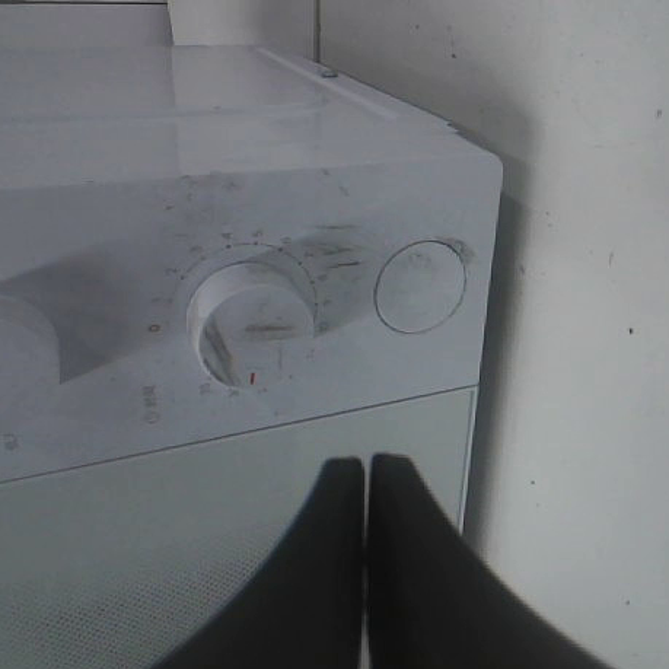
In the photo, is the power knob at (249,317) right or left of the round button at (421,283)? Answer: Left.
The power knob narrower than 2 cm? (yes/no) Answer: No.
